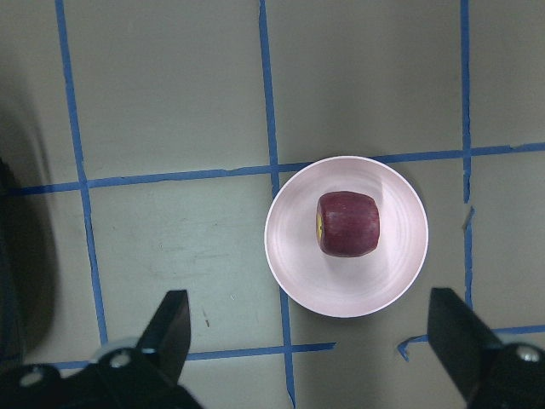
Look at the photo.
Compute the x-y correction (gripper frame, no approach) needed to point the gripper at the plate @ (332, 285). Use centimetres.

4.8 centimetres to the right and 13.5 centimetres down

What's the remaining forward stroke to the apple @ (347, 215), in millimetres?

~264 millimetres

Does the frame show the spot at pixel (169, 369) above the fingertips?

no

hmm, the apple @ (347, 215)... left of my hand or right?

right

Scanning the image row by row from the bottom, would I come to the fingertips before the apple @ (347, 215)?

yes

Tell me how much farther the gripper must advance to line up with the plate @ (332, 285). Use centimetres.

~32.5 centimetres

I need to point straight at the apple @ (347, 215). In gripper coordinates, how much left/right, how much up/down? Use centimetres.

5.4 centimetres to the right and 2.9 centimetres down

